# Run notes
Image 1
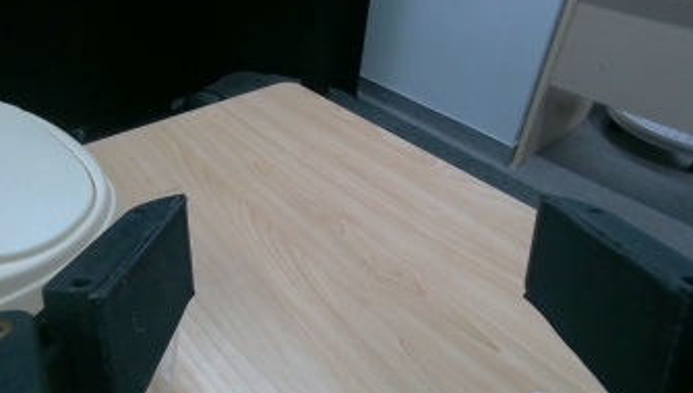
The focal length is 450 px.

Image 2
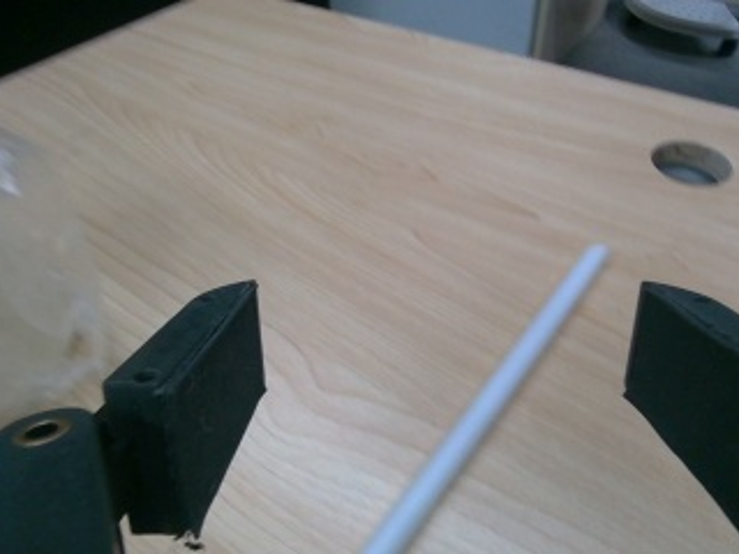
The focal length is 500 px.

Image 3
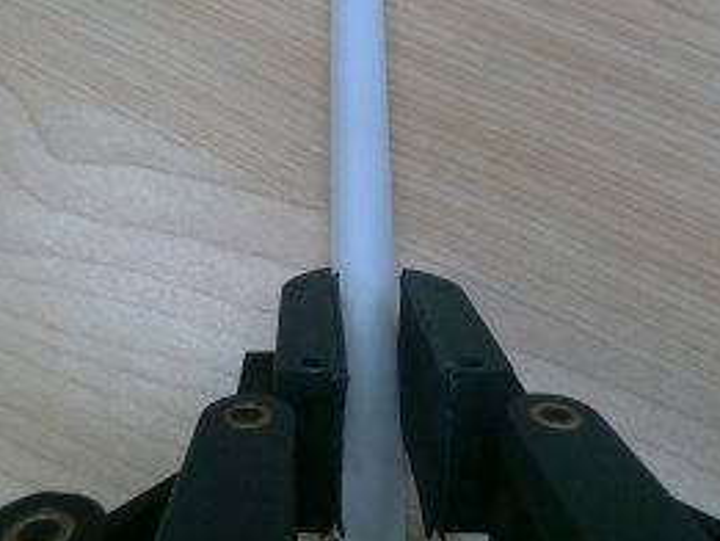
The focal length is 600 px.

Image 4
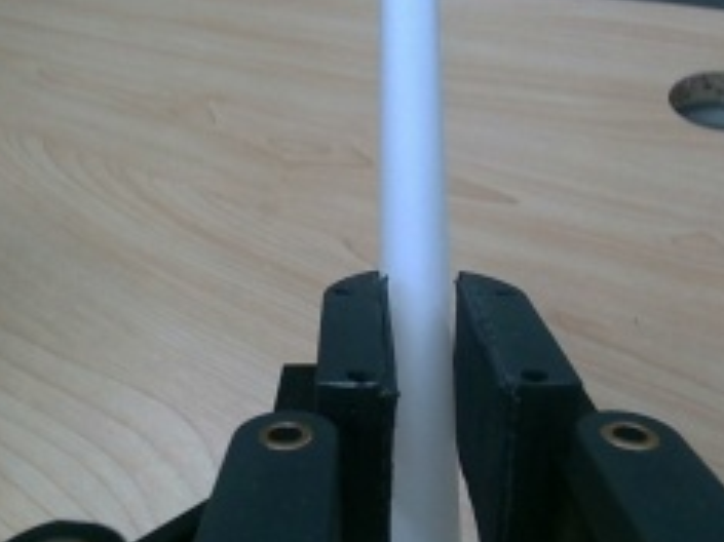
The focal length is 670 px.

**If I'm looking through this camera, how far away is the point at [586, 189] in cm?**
about 28.5 centimeters

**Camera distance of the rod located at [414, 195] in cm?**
about 9.6 centimeters

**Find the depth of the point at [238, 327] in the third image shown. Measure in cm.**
about 11.6 centimeters

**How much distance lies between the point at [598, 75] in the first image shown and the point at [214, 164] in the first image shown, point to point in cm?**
about 127.0 centimeters

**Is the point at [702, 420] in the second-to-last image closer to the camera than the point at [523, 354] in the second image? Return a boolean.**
true

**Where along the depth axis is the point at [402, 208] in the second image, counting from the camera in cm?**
about 31.0 centimeters

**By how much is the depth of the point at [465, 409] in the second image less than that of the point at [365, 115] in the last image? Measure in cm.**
12.5 centimeters

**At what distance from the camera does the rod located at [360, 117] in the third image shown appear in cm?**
about 11.4 centimeters

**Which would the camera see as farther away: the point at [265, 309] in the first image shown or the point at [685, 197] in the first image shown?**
the point at [685, 197] in the first image shown

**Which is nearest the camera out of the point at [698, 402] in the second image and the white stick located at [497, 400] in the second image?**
the point at [698, 402] in the second image

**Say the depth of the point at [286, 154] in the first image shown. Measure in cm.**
about 54.6 centimeters

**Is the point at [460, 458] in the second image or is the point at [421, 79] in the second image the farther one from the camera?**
the point at [421, 79] in the second image

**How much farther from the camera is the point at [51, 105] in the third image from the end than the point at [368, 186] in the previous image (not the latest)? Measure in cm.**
33.3 centimeters

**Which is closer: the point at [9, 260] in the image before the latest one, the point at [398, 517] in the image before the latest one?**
the point at [398, 517] in the image before the latest one

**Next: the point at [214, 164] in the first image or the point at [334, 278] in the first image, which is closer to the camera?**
the point at [334, 278] in the first image

